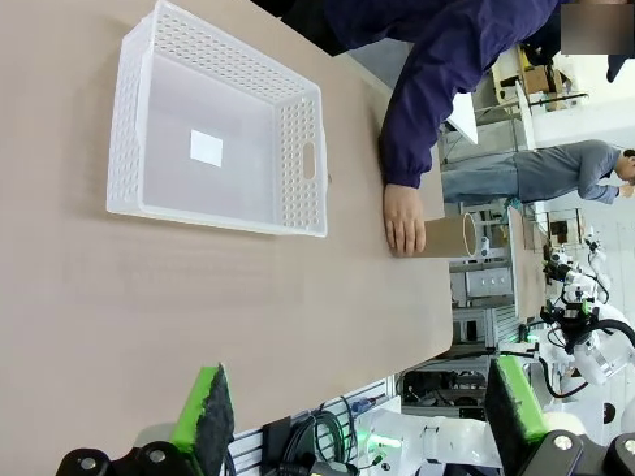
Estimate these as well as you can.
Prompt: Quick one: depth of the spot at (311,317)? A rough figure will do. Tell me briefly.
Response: The spot at (311,317) sits about 0.68 meters away.

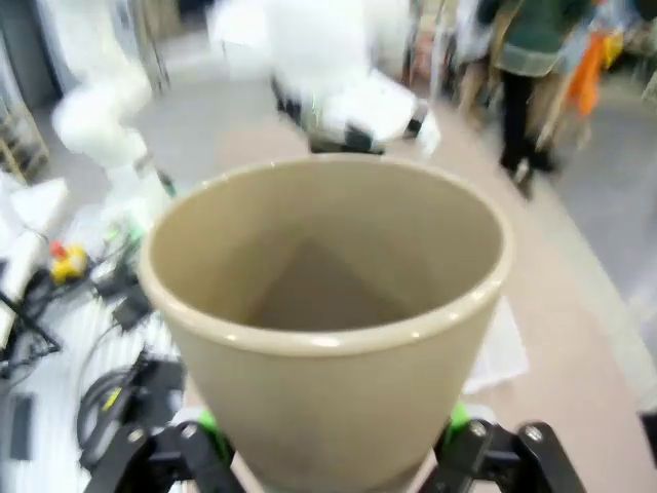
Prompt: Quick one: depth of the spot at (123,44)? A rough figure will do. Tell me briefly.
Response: The spot at (123,44) sits about 2.72 meters away.

